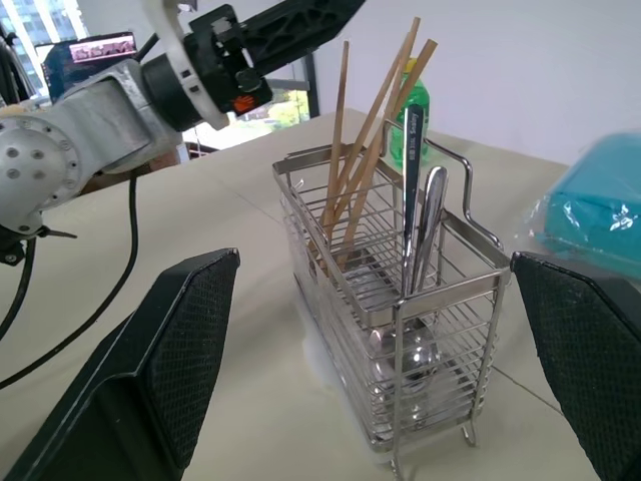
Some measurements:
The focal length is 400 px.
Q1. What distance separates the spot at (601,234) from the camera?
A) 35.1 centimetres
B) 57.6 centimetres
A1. A

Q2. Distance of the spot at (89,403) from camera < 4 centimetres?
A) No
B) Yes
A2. A

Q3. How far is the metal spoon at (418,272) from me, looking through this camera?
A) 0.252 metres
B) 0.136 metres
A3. A

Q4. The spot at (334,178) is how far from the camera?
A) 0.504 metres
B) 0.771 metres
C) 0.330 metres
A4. C

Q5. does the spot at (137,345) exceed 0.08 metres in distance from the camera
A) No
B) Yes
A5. A

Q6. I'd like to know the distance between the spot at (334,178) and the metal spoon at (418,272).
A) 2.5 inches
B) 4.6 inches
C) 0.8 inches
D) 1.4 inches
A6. B

